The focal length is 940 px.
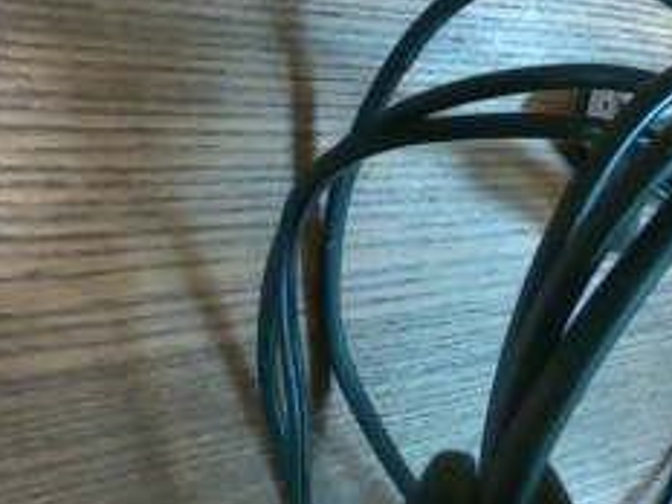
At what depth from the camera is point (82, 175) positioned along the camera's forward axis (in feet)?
0.502

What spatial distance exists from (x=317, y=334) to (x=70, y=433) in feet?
0.151

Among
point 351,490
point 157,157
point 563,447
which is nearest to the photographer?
point 157,157

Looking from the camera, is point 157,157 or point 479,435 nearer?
point 157,157

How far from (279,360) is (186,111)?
4.9 centimetres

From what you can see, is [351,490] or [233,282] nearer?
[233,282]

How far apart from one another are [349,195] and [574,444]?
10.3 centimetres

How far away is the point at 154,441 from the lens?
0.173 m

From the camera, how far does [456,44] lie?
0.182 metres

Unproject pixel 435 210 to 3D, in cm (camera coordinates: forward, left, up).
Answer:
(19.1, -2.1, 0.9)

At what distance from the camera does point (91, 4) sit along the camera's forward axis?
0.478ft

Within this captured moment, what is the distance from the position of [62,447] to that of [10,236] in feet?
0.122

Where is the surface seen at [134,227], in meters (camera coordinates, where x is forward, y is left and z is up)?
(0.160, 0.032, 0.004)

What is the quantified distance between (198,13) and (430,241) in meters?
0.067

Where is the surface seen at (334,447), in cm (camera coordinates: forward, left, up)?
(19.5, -0.1, -3.9)

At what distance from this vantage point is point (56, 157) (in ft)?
0.492

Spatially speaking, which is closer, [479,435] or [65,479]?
[65,479]

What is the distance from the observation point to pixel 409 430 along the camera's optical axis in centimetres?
20.5

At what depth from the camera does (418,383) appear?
7.96 inches

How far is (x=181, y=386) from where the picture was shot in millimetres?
173

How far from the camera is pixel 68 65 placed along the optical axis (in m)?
0.147

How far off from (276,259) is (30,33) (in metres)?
0.055

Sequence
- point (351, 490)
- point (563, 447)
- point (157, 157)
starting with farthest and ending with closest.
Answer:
point (563, 447)
point (351, 490)
point (157, 157)
